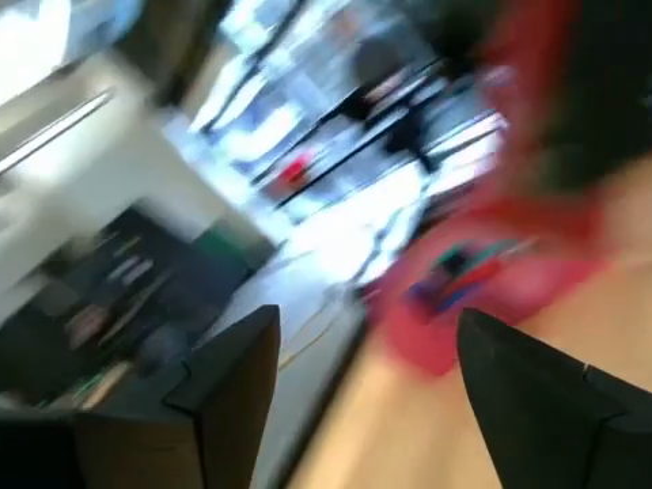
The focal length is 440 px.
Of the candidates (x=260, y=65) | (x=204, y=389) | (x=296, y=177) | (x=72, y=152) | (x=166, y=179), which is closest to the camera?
(x=204, y=389)

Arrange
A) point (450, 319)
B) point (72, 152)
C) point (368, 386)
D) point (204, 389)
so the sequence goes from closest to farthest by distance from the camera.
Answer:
point (204, 389), point (450, 319), point (368, 386), point (72, 152)

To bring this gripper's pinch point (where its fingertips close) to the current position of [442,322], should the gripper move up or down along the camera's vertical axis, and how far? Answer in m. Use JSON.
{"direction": "down", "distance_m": 0.060}

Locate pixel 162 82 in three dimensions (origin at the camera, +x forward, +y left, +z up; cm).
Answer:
(470.6, 175.2, 173.9)

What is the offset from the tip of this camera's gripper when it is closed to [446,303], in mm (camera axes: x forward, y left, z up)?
(410, -132, -50)

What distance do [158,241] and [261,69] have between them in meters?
2.125

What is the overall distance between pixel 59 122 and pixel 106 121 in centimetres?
52.1

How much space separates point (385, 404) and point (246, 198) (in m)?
4.879

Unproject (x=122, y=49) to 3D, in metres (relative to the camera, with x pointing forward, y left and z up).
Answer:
(4.593, 2.127, 2.043)

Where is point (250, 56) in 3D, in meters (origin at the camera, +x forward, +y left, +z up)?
(4.083, 0.698, 1.745)

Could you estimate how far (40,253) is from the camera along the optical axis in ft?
13.215

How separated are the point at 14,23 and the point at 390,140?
2.943 meters

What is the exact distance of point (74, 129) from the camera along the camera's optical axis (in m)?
4.466

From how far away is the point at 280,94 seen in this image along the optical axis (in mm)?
4253

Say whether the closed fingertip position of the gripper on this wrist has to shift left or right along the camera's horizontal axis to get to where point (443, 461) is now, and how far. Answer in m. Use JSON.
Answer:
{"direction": "right", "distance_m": 0.098}

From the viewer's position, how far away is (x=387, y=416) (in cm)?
50.0

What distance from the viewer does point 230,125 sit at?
475.1 cm

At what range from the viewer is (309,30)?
370.6 cm

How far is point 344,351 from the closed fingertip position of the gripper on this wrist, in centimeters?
56.2

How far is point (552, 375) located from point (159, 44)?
16.569 ft

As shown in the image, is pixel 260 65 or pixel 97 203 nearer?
pixel 260 65

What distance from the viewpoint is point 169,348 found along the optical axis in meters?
3.860

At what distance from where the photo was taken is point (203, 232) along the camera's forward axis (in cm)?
505.7

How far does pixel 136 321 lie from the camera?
3.612 meters

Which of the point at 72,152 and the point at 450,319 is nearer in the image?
the point at 450,319

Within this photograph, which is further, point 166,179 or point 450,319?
point 166,179

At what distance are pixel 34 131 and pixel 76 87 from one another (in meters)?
0.627
